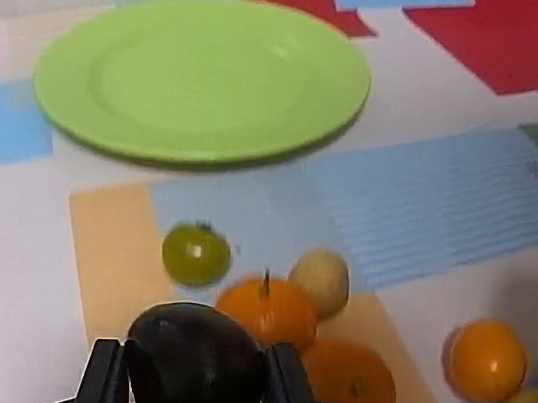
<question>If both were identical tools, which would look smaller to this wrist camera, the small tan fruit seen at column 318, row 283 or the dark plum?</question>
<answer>the small tan fruit</answer>
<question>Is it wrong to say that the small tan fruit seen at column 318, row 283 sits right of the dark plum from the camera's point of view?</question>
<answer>no</answer>
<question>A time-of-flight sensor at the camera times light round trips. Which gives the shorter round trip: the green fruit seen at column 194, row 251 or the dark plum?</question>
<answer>the dark plum</answer>
